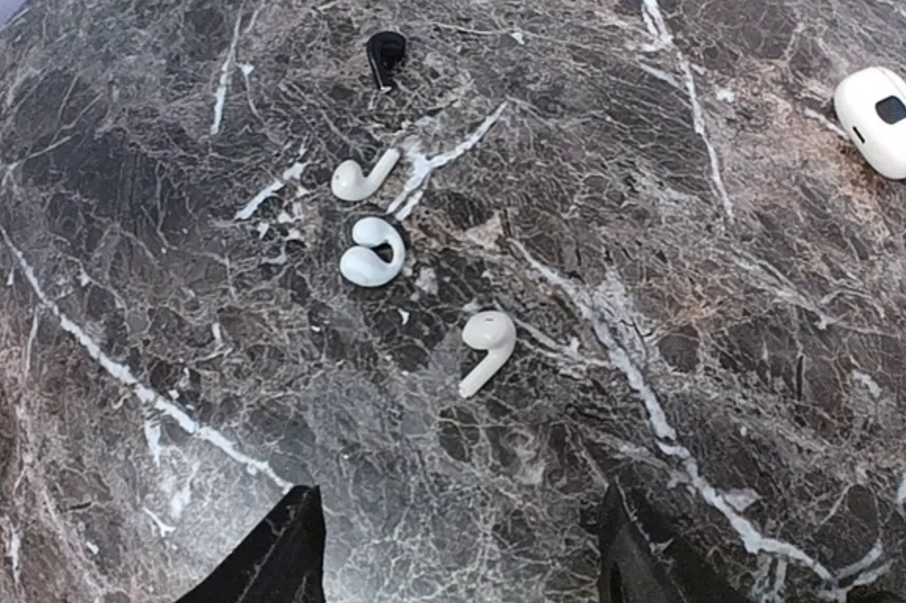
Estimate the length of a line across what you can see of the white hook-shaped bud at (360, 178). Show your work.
Real size ~ 2.5 cm
Endpoints: (331, 186), (390, 171)
Size in the image = sqrt((390 - 331)**2 + (186 - 171)**2) = 61 px
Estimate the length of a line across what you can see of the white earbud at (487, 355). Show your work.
Real size ~ 2.5 cm
Endpoints: (486, 382), (490, 310)
Size in the image = sqrt((490 - 486)**2 + (382 - 310)**2) = 72 px
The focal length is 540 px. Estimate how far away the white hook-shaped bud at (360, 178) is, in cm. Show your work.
Distance = focal length * real size / size in the image = 540 * 2.5 / 61 = 22.1 cm
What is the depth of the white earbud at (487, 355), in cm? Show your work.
Distance = focal length * real size / size in the image = 540 * 2.5 / 72 = 18.8 cm
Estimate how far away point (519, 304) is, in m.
0.194
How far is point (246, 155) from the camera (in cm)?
23.8
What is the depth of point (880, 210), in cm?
18.4
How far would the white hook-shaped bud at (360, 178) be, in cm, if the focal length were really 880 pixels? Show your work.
Distance = focal length * real size / size in the image = 880 * 2.5 / 61 = 36.1 cm
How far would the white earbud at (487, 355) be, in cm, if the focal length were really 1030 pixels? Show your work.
Distance = focal length * real size / size in the image = 1030 * 2.5 / 72 = 35.8 cm
